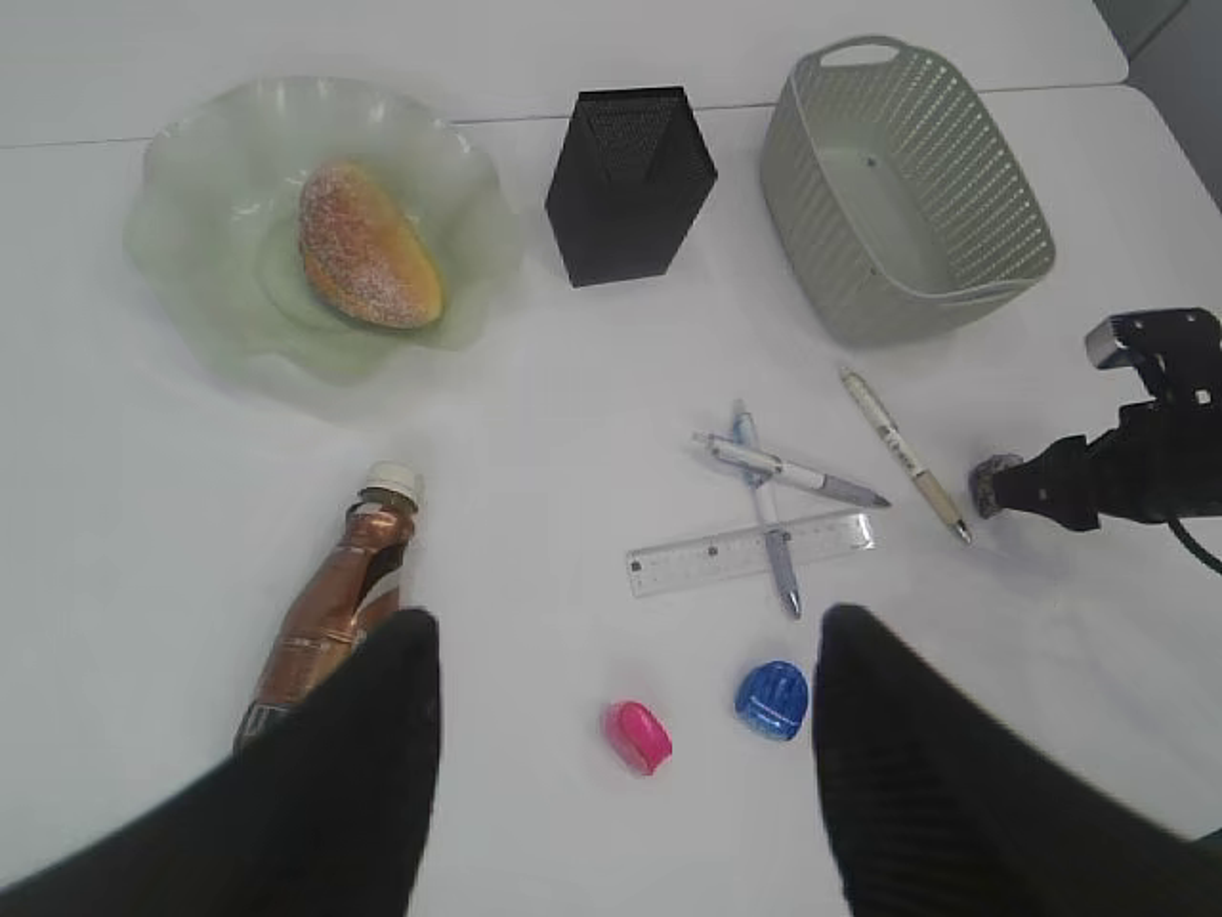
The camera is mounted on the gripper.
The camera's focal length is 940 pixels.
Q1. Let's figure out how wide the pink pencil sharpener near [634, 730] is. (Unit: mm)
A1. ~39 millimeters

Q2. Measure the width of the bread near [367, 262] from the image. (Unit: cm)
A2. ~6.9 centimeters

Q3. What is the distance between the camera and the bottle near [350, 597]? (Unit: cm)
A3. ~46.8 centimeters

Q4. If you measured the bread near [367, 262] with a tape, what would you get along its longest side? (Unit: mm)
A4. ~107 millimeters

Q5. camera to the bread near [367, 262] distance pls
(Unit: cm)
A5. ~54.2 centimeters

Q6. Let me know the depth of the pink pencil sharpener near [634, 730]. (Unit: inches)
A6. ~19.6 inches

